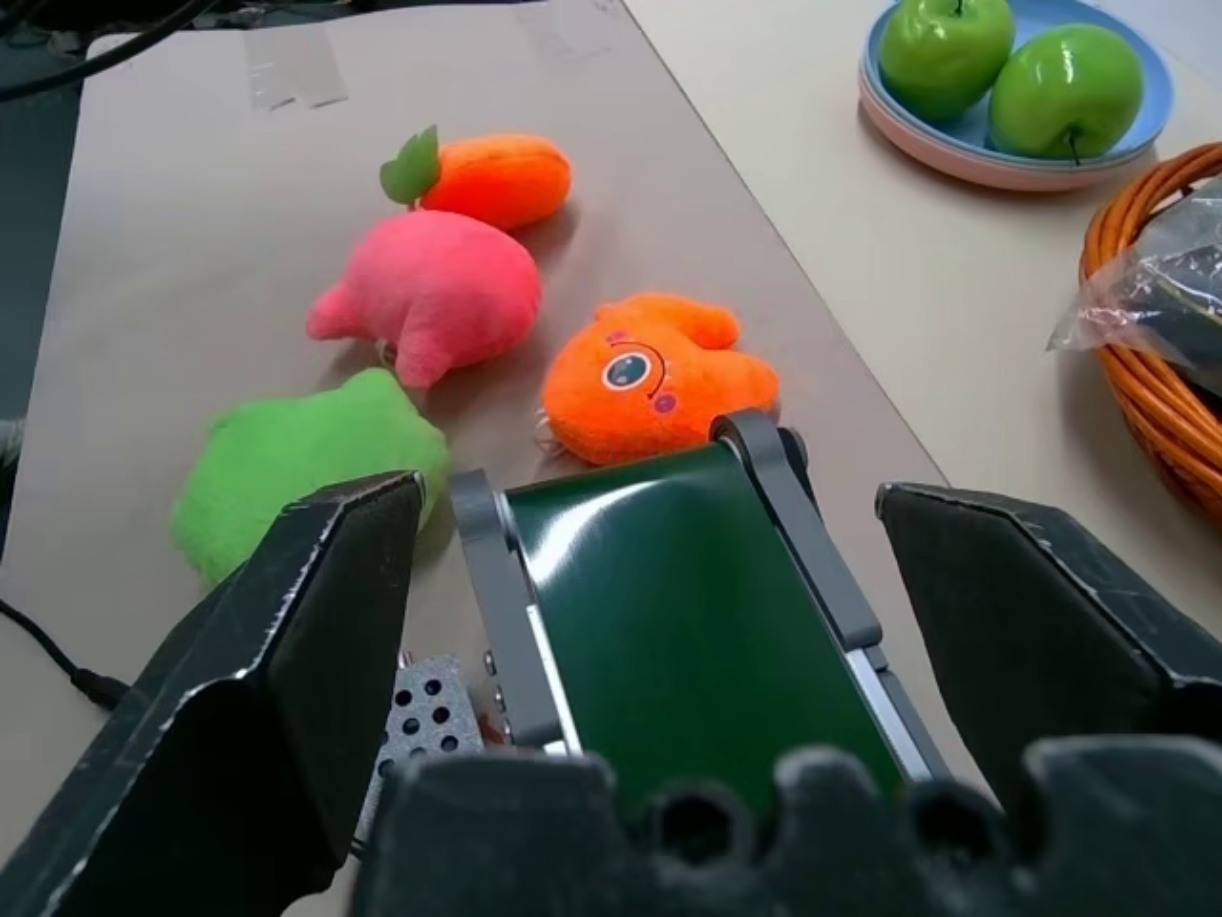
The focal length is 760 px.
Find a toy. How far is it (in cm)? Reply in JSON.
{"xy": [273, 449], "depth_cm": 27.9}
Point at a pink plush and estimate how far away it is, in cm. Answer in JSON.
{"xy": [440, 285], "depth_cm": 32.3}
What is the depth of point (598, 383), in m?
0.306
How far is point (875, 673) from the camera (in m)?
0.223
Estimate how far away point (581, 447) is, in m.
0.307
